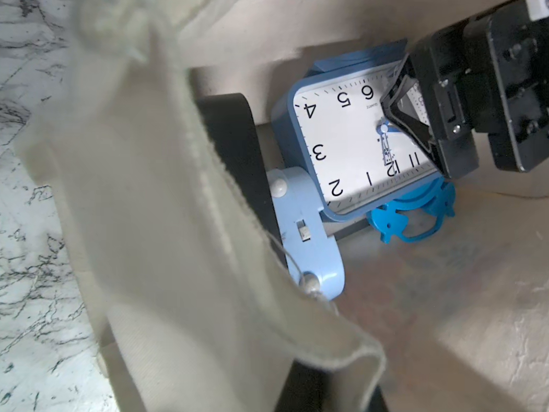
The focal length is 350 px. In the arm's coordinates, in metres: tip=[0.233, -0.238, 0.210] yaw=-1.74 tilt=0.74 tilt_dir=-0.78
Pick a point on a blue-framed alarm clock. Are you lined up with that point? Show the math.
Blue-framed alarm clock: at (364, 162)
Going straight down, the gripper lands at: (206, 258)
Offset right in the picture ~ 0.100 m
Offset up in the picture ~ 0.068 m
Picture right, in the arm's axes = (cos(yaw), sin(yaw)) = (cos(-1.74), sin(-1.74)) = (-0.168, -0.986)
Picture up, in the arm's axes = (-sin(yaw), cos(yaw)) = (0.986, -0.168)
Move = offset right * picture right + offset up * picture up = 0.100 * (-0.168, -0.986) + 0.068 * (0.986, -0.168) = (0.050, -0.110) m
New position = tip + move = (0.233, -0.238) + (0.050, -0.110) = (0.283, -0.348) m
Distance to move = sqrt(0.050**2 + (-0.110)**2) = 0.121 m
Lined up (within 0.02 m)? 0.121 >= 0.02, so no
